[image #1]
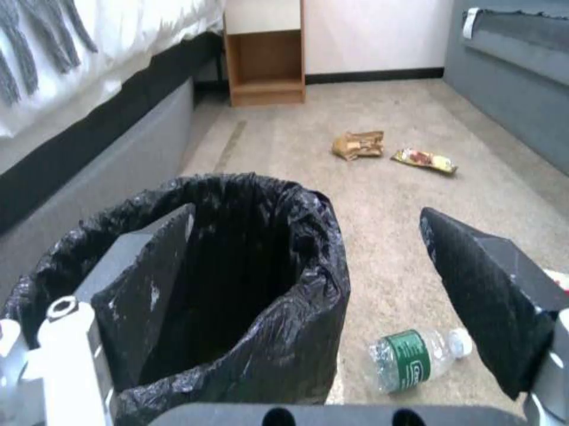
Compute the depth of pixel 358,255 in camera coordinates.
Around 67.1 cm.

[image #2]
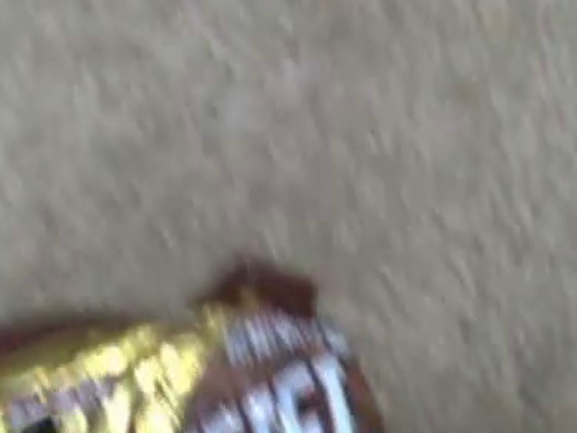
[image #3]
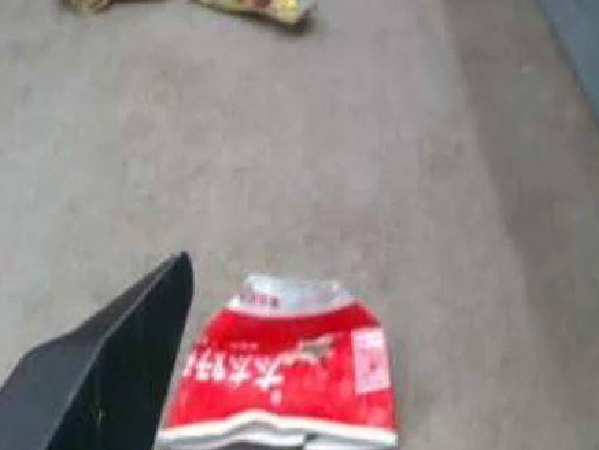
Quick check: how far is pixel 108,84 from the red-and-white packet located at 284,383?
Around 45.5 cm.

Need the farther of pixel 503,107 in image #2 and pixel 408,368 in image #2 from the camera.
Pixel 503,107 in image #2.

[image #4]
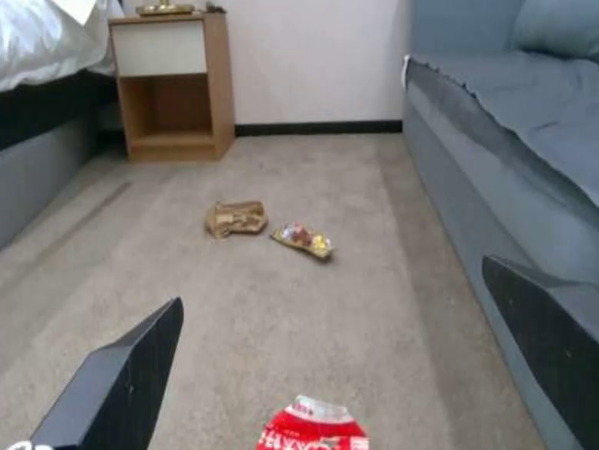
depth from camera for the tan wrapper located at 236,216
Around 105.1 cm.

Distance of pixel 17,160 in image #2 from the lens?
Around 14.8 cm.

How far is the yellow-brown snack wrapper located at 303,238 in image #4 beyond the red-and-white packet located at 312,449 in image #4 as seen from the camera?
Around 47.2 cm.

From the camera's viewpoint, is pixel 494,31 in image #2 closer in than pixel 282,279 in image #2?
No.

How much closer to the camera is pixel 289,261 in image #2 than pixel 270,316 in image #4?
63.1 cm.

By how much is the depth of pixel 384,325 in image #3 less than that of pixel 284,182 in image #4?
80.4 cm.

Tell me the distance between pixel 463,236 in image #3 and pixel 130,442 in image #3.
Around 52.0 cm.

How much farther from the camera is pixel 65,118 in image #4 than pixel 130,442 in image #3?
122.3 cm.

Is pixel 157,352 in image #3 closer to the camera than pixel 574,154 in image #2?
Yes.

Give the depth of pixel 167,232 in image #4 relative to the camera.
Around 108.7 cm.

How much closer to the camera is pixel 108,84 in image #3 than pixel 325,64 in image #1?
88.8 cm.

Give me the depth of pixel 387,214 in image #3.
Around 63.1 cm.

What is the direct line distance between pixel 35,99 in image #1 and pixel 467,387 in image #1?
Around 72.5 cm.

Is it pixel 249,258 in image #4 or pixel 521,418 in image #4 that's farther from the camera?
Pixel 249,258 in image #4.

